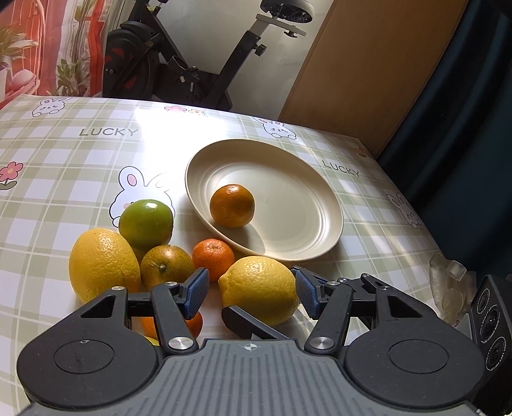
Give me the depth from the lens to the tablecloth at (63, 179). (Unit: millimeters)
It's 211mm away.
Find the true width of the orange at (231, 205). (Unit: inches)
Roughly 1.7in.
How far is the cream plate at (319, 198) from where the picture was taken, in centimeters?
That's 31.7cm.
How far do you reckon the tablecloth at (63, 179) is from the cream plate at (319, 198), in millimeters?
approx 327mm
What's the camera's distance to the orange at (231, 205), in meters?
Around 0.218m.
